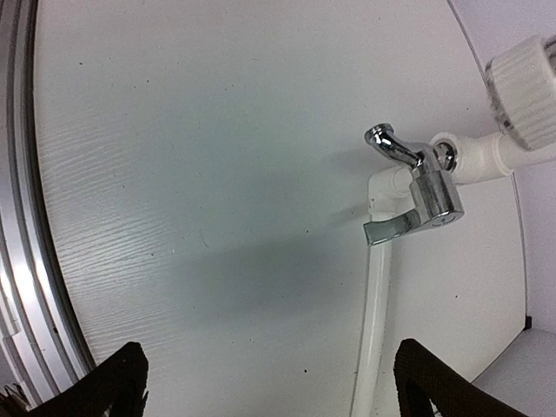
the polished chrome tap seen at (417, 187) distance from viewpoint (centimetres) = 16.9
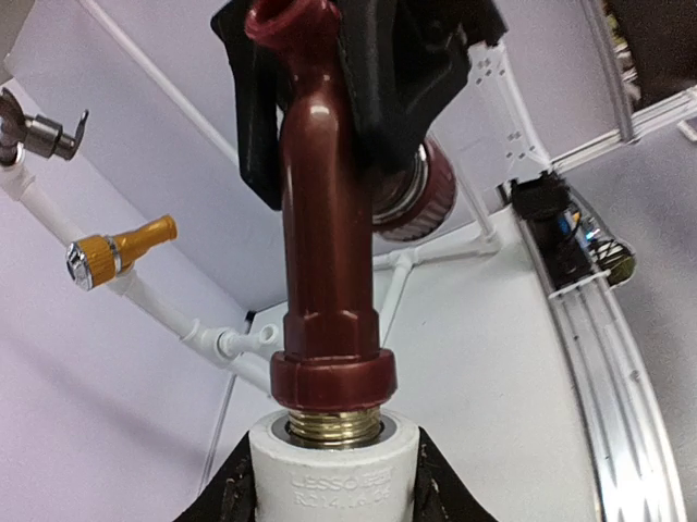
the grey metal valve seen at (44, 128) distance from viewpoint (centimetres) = 20.2
